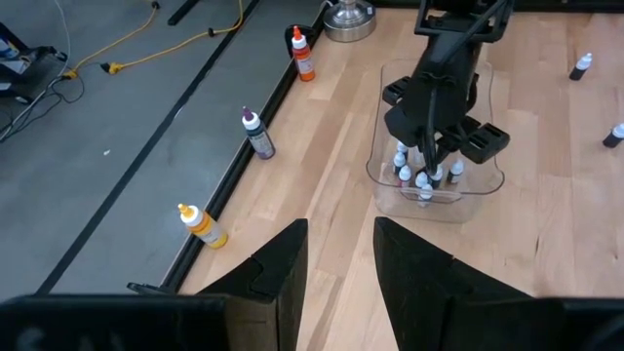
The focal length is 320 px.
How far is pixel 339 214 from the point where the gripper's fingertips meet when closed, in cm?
40.3

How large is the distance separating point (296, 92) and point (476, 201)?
16.39 inches

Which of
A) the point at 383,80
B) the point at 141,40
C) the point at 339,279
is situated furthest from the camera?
the point at 141,40

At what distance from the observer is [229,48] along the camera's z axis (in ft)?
8.109

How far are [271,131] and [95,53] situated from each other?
3045 mm

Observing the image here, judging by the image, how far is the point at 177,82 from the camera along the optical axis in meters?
2.345

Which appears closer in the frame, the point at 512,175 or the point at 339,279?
the point at 339,279

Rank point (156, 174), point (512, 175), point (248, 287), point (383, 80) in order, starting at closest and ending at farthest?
point (248, 287)
point (512, 175)
point (383, 80)
point (156, 174)

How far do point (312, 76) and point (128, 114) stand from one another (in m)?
2.042

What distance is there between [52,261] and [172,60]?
5.441ft

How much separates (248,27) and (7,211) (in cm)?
206.7

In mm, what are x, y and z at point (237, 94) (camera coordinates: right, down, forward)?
(-528, -574, 2144)

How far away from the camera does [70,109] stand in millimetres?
2398

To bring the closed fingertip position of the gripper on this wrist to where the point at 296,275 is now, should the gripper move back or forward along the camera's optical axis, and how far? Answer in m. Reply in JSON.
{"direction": "back", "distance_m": 0.032}

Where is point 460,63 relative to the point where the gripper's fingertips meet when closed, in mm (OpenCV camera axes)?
(146, -142, 228)

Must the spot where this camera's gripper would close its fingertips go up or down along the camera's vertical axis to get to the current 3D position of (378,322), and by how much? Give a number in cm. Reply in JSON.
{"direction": "down", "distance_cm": 17.1}

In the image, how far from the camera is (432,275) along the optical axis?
0.067 m

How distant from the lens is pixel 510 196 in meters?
0.476

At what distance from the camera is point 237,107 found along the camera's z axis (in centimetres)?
206.7

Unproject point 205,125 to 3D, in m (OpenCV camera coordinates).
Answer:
(-0.707, -0.343, 2.028)

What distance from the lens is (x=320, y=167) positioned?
22.28 inches

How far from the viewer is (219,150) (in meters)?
1.878

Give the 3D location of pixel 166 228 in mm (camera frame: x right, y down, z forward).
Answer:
(-770, 259, 1626)

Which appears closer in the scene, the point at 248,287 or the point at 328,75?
the point at 248,287

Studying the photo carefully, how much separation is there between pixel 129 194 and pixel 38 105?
59.00 inches

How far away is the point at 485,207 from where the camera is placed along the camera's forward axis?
47.4 centimetres
